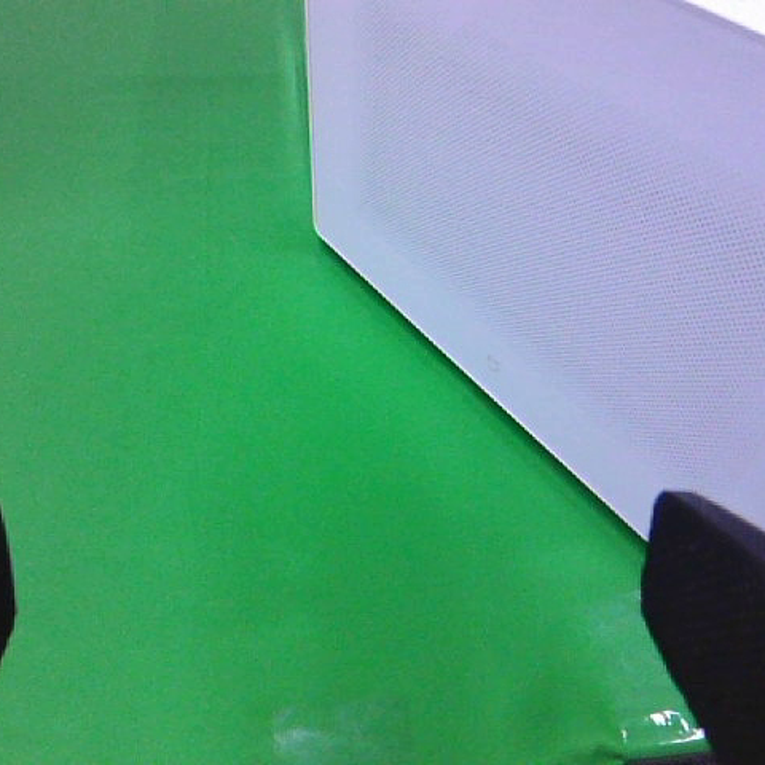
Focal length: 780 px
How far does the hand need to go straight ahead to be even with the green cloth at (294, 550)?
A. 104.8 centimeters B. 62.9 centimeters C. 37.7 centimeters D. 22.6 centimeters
D. 22.6 centimeters
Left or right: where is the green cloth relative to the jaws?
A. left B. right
A. left
